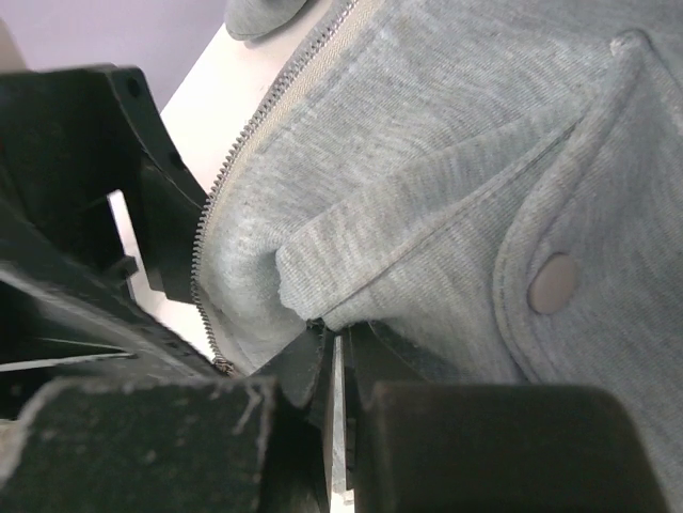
Estimate the distance from the camera to the spot at pixel (x=451, y=153). (Unit: millimetres) Digits only.
=> 107
Tell me the distance from the camera to the spot at pixel (x=145, y=322). (Unit: millimetres) Digits only.
=> 125
The spot at pixel (x=520, y=82) is how far from the camera? (Unit: millimetres) Digits only.
=> 108
Estimate depth: the spot at pixel (x=108, y=296). (Unit: millimetres) Digits only.
=> 123
How far into the scene is the spot at pixel (x=202, y=82), counting from the camera? (Unit: millimetres) Digits only.
=> 491
Between the spot at pixel (x=108, y=296) and the spot at pixel (x=145, y=322), what's the distance? (Unit: millimetres) Digits only.
=> 13
Range to the spot at pixel (x=433, y=229)? (Unit: millimetres) Digits only.
=> 107
Distance of the spot at pixel (x=433, y=229) relative to the spot at pixel (x=202, y=82)? (Unit: millimetres) Digits only.
=> 474
